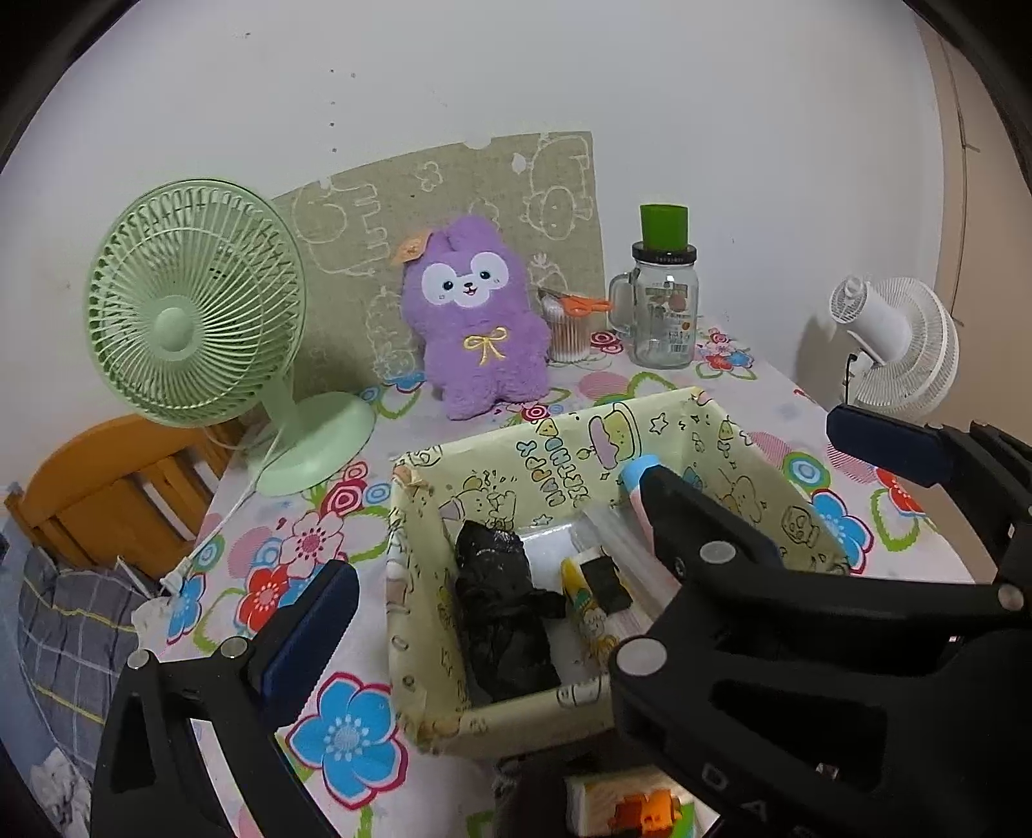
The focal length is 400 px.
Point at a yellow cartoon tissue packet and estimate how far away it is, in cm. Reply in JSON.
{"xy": [591, 606], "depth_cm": 18.3}
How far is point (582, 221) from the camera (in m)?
0.442
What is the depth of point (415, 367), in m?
0.514
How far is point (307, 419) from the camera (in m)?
0.426
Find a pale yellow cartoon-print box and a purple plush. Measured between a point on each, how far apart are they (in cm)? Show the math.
Pale yellow cartoon-print box: at (549, 439), depth ≈ 23.1 cm
Purple plush: at (478, 323), depth ≈ 37.6 cm
Offset across the image ≈ 13.2 cm
Depth offset = 37.6 − 23.1 = 14.5 cm
Straight-line distance = √(offset across the image² + depth offset²) = √(13.2² + 14.5²) = 19.6 cm
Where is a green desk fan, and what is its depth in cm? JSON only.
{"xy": [194, 310], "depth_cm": 20.1}
